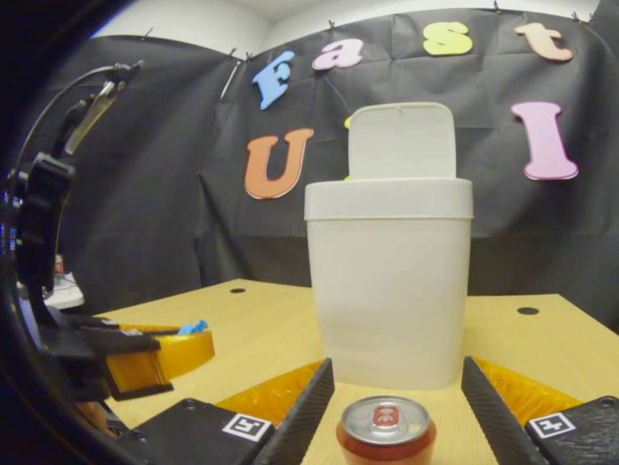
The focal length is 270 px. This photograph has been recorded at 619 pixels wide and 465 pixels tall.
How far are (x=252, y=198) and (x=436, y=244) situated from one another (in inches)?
36.28

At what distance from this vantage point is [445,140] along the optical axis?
400 millimetres

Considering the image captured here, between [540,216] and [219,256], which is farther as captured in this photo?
[219,256]

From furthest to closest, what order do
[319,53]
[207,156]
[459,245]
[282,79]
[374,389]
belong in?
[207,156] → [282,79] → [319,53] → [374,389] → [459,245]

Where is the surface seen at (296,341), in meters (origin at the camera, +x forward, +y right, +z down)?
(0.471, -0.038, 0.230)

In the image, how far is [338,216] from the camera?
0.967ft

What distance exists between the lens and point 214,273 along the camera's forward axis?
3.946 feet

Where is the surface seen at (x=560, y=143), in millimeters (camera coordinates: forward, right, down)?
(453, 664, -315)

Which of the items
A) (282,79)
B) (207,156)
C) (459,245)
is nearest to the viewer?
(459,245)

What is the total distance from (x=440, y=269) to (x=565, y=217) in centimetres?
58.3

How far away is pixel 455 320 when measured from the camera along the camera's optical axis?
257 millimetres

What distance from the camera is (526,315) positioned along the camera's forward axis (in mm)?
410

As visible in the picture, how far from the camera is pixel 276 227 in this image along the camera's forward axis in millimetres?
1001

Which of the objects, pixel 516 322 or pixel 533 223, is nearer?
pixel 516 322

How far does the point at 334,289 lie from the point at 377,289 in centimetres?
5.3

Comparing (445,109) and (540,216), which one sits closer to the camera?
(445,109)

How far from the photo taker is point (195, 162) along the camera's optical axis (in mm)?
1212

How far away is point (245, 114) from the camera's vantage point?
46.21 inches

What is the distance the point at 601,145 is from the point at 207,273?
5.378 feet

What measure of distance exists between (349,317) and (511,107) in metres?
0.83

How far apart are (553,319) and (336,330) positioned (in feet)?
1.55

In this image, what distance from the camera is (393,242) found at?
0.27 m

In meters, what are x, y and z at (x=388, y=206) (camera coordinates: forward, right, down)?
(0.268, 0.081, -0.032)
